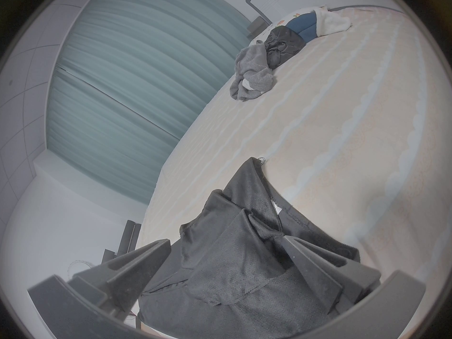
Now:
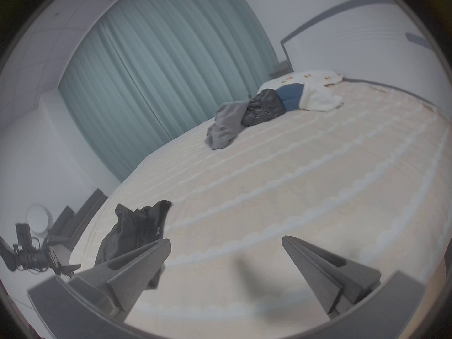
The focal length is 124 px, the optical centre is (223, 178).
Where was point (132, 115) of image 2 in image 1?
[131, 135]
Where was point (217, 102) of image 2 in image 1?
[211, 83]
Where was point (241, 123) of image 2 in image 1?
[268, 65]
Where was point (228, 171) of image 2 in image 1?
[313, 91]
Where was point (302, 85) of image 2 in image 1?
[313, 12]
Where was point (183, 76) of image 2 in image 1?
[165, 73]
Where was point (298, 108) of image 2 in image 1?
[316, 36]
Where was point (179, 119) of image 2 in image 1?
[180, 118]
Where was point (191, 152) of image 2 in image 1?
[224, 120]
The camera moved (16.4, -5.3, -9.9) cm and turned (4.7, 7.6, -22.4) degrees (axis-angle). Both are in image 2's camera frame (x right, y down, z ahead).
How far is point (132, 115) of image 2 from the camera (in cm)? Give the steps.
Same point in image 1: (131, 135)
Lens distortion: too large to triangulate
Depth by eye: about 141.4 cm
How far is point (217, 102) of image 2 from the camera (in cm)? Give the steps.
Same point in image 1: (211, 83)
Lens distortion: too large to triangulate
Depth by eye: about 138.4 cm
